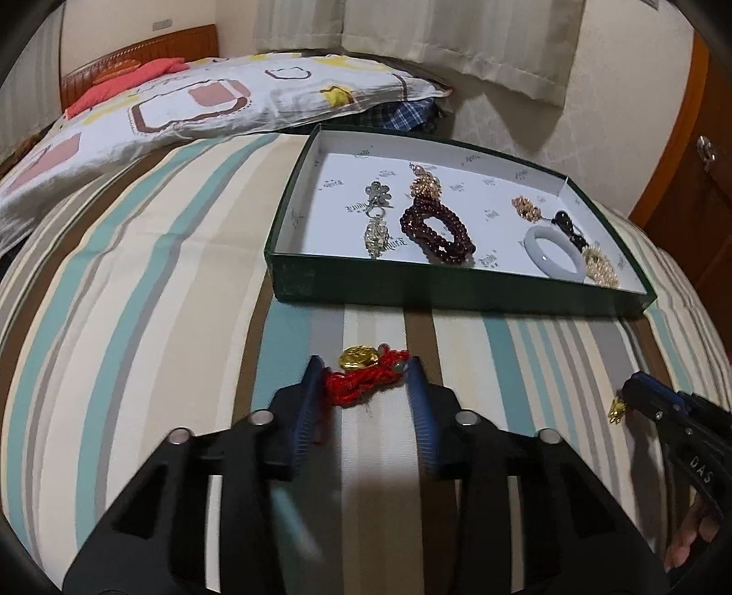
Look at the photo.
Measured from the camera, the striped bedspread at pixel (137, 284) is 0.142 metres away.
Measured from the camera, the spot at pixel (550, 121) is 0.594 metres away.
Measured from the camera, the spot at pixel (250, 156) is 0.269 metres away.
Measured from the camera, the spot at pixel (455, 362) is 0.141 metres away.
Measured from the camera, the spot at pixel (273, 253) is 0.125 metres away.
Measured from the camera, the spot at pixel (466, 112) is 0.773 metres away.
